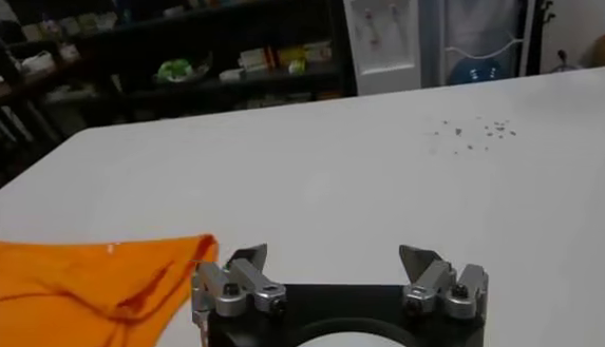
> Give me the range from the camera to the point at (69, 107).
I'd say 2420 mm.
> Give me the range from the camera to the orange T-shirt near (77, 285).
I'd say 427 mm.
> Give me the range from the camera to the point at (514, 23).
I'd say 1631 mm.
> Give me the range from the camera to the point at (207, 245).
I'd say 430 mm.
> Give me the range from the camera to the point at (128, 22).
I'd say 1921 mm.
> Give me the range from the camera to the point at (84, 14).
I'd say 2142 mm.
